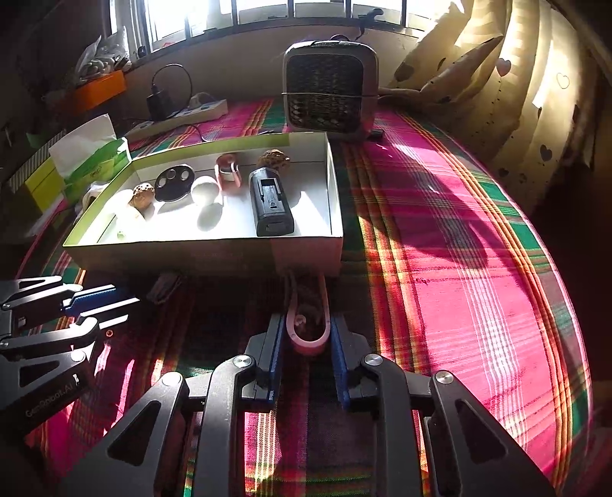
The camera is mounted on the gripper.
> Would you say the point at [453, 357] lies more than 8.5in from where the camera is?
No
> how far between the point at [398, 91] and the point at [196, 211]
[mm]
462mm
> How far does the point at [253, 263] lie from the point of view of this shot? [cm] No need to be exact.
14cm
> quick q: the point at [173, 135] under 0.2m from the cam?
No
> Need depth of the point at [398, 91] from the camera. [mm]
375mm
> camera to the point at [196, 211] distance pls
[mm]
194mm
